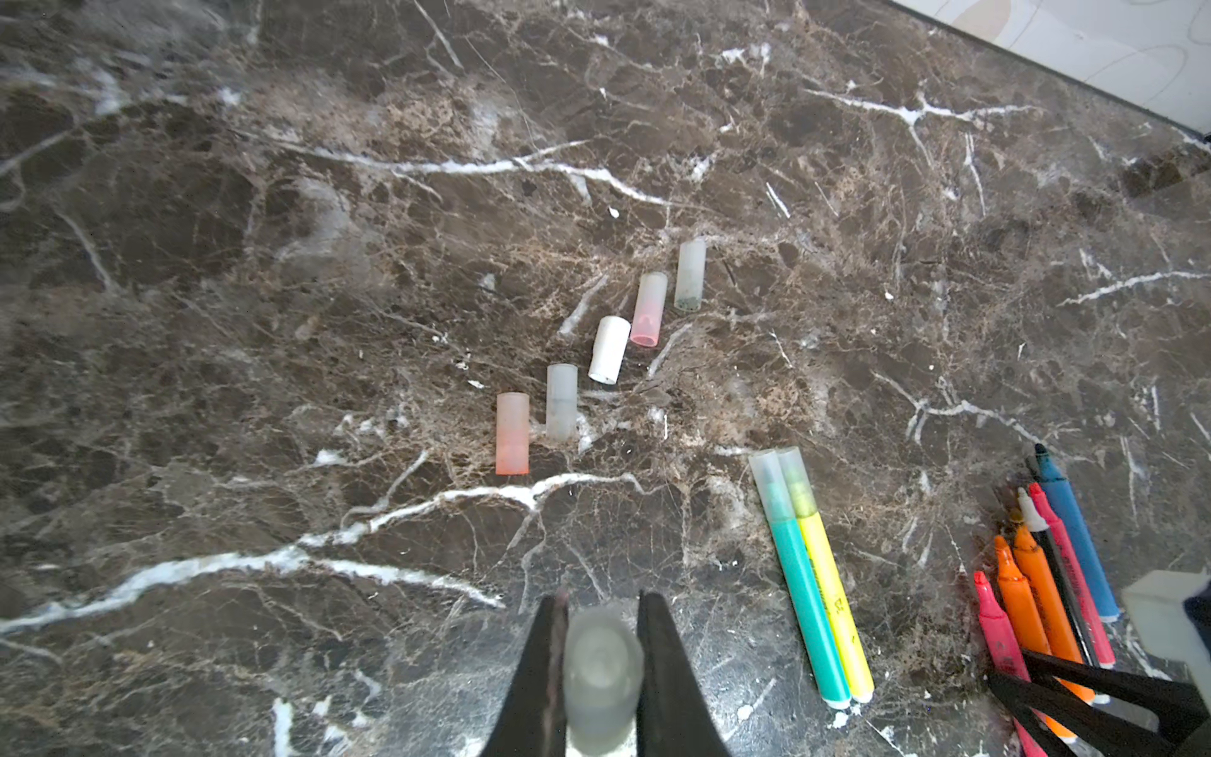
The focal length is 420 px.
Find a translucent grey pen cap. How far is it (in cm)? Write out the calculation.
Position in the image: (603, 653)
Endpoints: (563, 680), (641, 680)
Span in the image = 641 - 563 = 78 px
Real span ~ 1.3 cm
Distance from the camera = focal length * real span / span in the image = 420 * 1.3 / 78 = 7.0 cm
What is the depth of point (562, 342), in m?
0.225
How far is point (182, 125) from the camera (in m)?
0.188
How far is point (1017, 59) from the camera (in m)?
0.398
